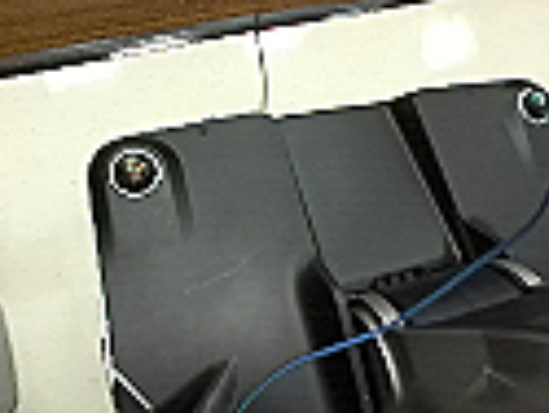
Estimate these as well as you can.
**Figure out whether point 173,182 or point 502,90 is nearer the camera.**
Point 173,182

**Point 208,235 or point 450,243: which one is farther away from the camera?**
Point 450,243

**Camera-wise, point 46,371 or point 397,243, which is closer?**
Point 397,243

**How far from the camera would you say point 125,380 is?**
About 15.4in

